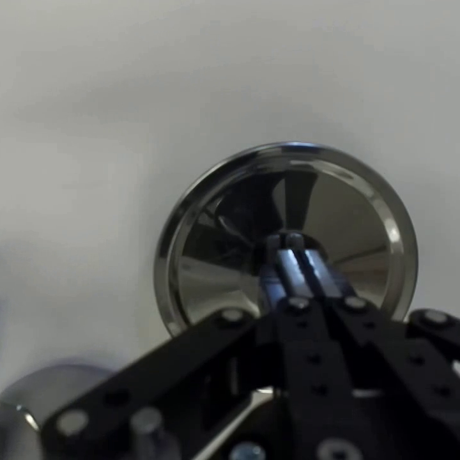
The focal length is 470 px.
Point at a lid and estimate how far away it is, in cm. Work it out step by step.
Pixel: (354, 224)
Edge pixels: (157, 243), (412, 225)
Size in pixels = √((412 - 157)² + (243 - 225)²) = 256 px
Physical size ≈ 9.9 cm
Depth = focal length × physical size / size in pixels = 470 × 9.9 / 256 = 18.2 cm
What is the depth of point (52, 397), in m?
0.193
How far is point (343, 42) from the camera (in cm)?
17.6
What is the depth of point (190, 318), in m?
0.190
